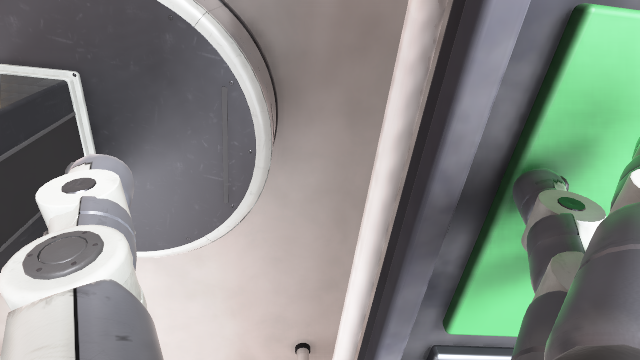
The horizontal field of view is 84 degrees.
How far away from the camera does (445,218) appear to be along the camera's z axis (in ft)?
0.53

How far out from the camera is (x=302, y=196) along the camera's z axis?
1.06 metres

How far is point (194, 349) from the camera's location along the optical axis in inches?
54.20

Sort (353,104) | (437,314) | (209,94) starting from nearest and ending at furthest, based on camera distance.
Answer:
1. (437,314)
2. (209,94)
3. (353,104)

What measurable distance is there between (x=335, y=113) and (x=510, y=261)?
782mm

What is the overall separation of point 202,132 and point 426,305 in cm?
55.9

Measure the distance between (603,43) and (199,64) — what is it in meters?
0.58

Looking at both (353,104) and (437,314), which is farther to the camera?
(353,104)

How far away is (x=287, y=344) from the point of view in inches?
54.67

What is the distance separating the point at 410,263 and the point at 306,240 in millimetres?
982

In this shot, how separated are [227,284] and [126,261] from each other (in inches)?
47.14

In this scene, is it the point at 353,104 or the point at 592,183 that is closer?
the point at 592,183

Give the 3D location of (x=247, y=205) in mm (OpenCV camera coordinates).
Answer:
(-153, 54, 757)

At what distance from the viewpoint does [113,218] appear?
4.60 inches

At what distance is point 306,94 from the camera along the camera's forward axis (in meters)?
0.91

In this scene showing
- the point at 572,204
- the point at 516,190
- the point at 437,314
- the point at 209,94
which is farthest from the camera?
the point at 209,94

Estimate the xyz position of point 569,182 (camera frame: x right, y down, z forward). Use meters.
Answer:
(0.114, 0.001, 0.164)

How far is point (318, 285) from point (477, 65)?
3.889 ft

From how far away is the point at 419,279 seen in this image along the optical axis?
0.587 ft

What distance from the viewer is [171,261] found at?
45.52 inches

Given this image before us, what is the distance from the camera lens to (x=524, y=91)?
0.500ft

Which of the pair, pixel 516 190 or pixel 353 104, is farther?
pixel 353 104

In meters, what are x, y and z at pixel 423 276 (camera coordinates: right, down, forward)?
(0.051, 0.048, 0.178)
